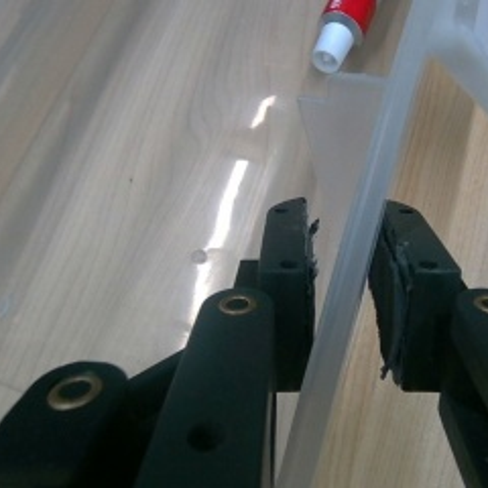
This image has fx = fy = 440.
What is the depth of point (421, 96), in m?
0.194
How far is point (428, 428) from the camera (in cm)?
15.0
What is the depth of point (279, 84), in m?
0.206
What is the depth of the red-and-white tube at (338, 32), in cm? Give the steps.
True size ≈ 1.8 cm
Edges: (322, 27), (361, 40)
Size in the image = √((361 − 322)² + (40 − 27)²) = 41 px
Distance from the camera = focal length × true size / size in the image = 440 × 1.8 / 41 = 19.3 cm
